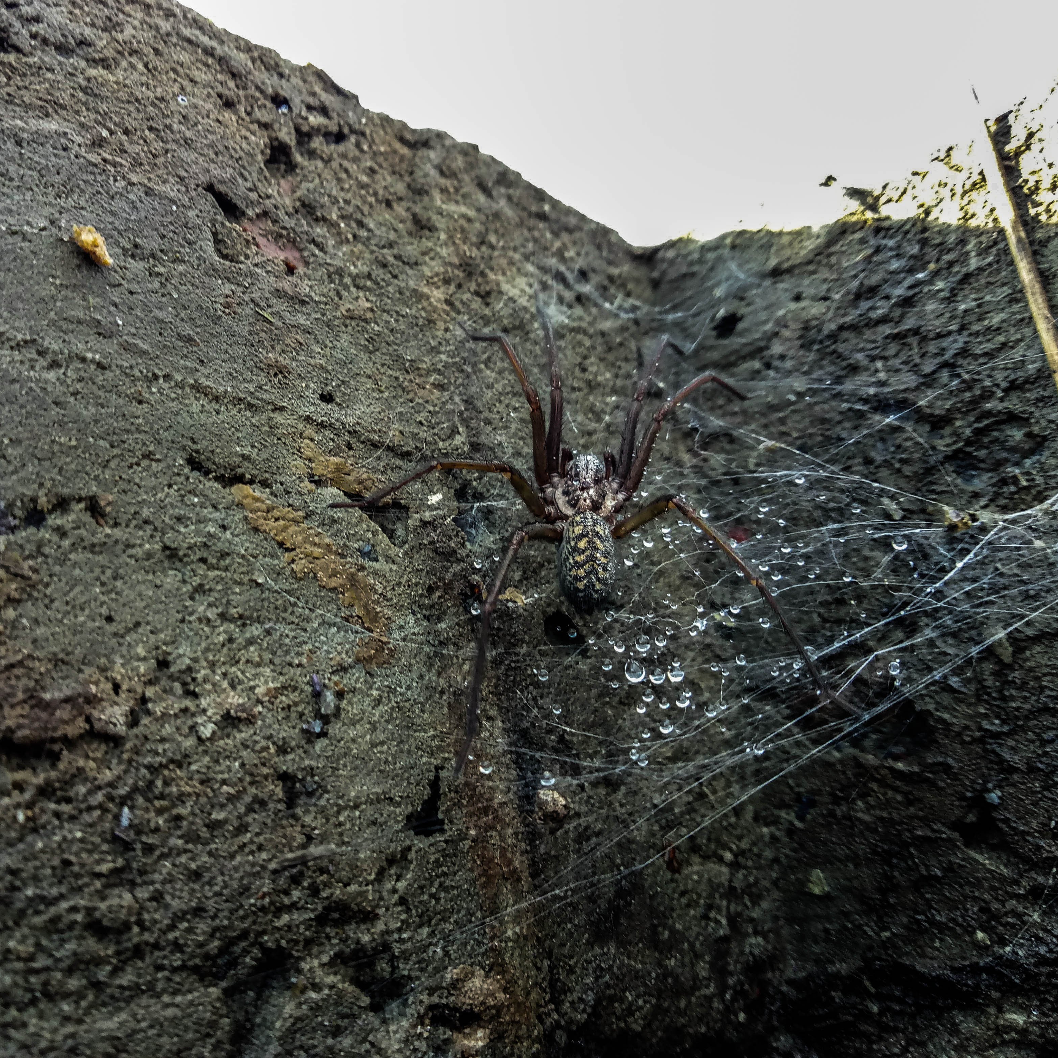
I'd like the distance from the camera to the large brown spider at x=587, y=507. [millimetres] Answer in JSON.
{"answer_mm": 81}
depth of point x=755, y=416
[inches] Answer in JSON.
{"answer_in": 3.6}
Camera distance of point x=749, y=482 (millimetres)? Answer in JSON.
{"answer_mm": 90}
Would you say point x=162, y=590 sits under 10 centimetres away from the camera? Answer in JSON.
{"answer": true}
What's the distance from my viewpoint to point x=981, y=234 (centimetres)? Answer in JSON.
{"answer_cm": 8.0}
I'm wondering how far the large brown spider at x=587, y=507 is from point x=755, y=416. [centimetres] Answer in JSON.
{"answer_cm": 2.5}
